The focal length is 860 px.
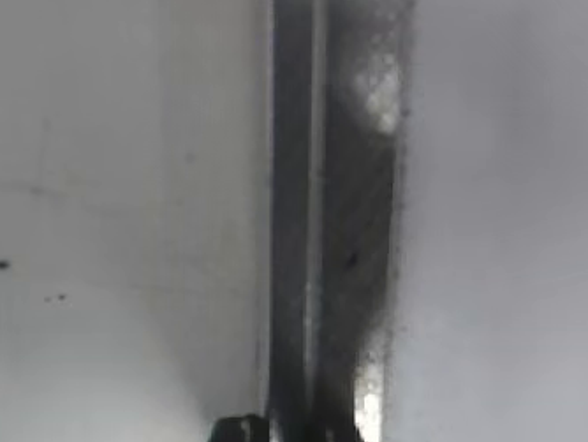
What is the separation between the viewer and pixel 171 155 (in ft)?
0.376

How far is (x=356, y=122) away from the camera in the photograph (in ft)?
0.370

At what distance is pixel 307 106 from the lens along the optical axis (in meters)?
0.112

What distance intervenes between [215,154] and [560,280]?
5.2 centimetres

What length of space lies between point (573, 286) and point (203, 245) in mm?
52

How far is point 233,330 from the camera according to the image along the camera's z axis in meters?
0.123

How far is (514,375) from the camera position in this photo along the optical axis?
0.128m

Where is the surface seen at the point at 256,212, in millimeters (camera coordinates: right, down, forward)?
(-5, -1, 117)

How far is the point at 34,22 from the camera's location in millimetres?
108

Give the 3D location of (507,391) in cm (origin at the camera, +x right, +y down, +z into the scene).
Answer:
(3.1, 2.5, 12.9)

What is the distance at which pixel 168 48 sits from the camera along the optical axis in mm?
110

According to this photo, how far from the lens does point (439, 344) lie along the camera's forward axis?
125 mm

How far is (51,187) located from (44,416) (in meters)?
0.035

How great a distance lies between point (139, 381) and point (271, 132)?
0.041 metres

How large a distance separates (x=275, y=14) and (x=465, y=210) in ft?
0.120

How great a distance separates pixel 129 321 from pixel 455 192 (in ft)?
0.159

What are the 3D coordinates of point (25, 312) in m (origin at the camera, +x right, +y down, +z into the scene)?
(-0.037, 0.013, 0.119)

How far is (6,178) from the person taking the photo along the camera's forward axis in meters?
0.113
